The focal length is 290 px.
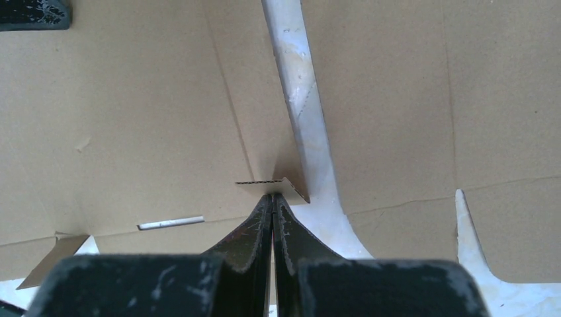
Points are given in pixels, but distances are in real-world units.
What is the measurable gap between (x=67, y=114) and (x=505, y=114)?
0.796 ft

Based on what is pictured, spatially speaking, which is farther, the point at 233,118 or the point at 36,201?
the point at 36,201

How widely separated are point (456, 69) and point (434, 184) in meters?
0.058

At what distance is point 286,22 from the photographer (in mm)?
139

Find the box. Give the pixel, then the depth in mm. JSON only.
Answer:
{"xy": [132, 119], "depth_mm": 169}

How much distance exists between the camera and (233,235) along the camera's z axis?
91mm

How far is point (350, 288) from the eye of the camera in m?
0.031

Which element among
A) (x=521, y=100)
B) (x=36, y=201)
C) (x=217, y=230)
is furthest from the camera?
(x=36, y=201)

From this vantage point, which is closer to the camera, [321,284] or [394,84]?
[321,284]

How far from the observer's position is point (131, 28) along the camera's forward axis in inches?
6.00

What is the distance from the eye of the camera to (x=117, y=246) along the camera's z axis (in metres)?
0.203

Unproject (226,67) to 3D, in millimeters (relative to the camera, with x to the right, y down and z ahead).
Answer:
(-28, -49, 150)

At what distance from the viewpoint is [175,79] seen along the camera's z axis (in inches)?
6.17

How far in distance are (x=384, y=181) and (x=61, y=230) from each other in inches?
8.92

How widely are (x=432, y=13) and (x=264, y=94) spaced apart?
0.086 meters

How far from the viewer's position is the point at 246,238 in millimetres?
89

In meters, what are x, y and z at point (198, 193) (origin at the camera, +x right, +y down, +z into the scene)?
(-0.051, 0.021, 0.176)

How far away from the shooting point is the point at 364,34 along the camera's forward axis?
13.3cm
